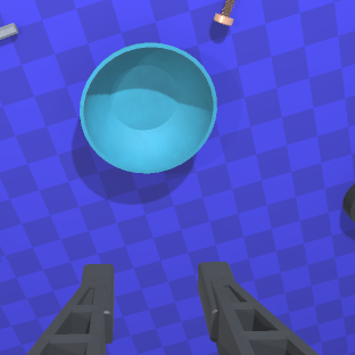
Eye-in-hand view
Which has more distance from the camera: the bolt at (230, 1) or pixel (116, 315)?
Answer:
pixel (116, 315)
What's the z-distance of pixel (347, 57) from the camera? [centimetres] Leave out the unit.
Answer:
41.9
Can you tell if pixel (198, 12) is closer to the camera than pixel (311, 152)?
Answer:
yes
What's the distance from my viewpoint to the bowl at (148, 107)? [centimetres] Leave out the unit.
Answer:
40.6
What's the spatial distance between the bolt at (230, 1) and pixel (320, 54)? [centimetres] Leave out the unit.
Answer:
9.6
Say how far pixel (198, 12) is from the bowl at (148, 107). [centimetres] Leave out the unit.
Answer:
8.8
